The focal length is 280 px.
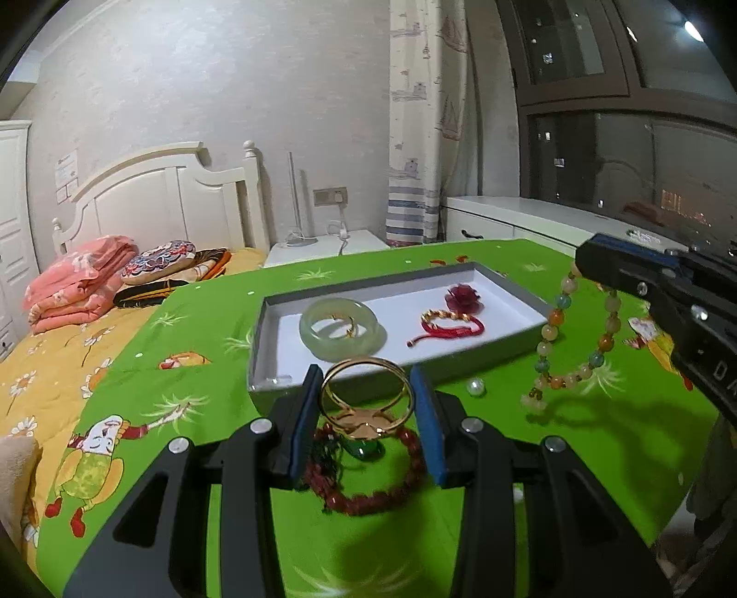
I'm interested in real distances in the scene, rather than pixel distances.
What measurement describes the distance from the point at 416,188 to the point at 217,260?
3.090 ft

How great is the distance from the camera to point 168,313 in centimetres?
38.2

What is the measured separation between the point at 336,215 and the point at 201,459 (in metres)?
1.491

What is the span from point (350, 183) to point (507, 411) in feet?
4.686

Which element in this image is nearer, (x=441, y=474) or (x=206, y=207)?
(x=441, y=474)

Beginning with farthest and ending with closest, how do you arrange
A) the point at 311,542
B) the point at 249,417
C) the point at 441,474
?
1. the point at 249,417
2. the point at 311,542
3. the point at 441,474

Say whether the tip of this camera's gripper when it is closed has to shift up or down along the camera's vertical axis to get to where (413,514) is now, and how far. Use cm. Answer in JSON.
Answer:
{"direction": "down", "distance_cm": 8.6}

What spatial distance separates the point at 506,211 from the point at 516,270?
34.0cm

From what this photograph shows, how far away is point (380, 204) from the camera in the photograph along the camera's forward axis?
1.493 m

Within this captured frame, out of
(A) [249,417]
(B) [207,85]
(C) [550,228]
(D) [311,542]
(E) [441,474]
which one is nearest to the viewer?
(E) [441,474]

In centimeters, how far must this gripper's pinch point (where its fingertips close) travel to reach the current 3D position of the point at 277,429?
6.0

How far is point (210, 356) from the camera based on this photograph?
0.277 meters

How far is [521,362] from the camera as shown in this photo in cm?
23.3

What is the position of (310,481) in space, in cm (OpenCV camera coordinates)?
(-3.4, 10.8, 14.4)

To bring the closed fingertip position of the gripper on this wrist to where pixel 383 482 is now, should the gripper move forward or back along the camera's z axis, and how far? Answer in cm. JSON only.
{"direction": "forward", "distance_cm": 1.9}

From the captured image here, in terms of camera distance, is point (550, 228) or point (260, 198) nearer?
point (550, 228)

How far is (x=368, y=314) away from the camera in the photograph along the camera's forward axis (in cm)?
28.9

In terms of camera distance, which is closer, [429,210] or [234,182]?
[429,210]

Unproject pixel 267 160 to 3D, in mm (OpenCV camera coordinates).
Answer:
(-509, -728, 1260)

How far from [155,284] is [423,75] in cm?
141.9

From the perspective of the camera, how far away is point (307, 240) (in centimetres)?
138.5

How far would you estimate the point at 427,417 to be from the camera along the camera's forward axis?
0.295ft

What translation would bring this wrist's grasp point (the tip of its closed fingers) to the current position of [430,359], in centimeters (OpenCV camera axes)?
(4.8, 0.8, 7.7)

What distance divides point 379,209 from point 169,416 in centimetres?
146.5

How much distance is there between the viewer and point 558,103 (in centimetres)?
69.8

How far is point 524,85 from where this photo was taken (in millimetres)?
803

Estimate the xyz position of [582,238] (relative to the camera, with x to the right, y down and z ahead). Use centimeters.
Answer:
(43.8, -13.1, 44.6)
